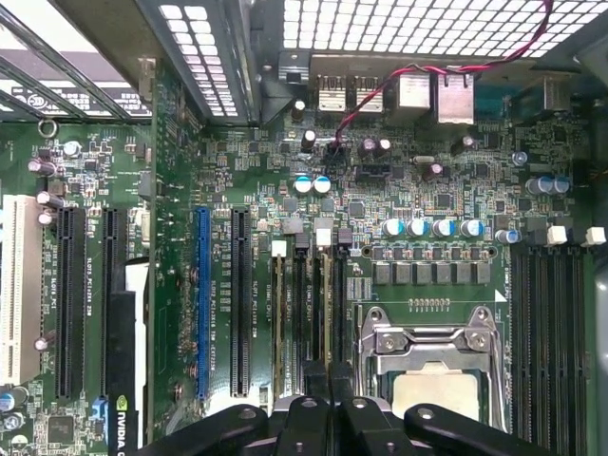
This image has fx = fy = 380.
**Question:** Need depth of the spot at (x=376, y=373) from the camera. Report lengths in cm.
**Answer:** 18.5 cm

**Question:** Judging from the image, how far is the spot at (x=311, y=239) from the spot at (x=443, y=146) in cm?
**Answer:** 8.5 cm

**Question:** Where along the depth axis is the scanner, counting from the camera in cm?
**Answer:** The camera can't see the scanner from here.

**Question:** Give a pixel on the metal processor socket, and its distance along the optical axis in cm.
**Answer:** (x=432, y=356), 18.6 cm

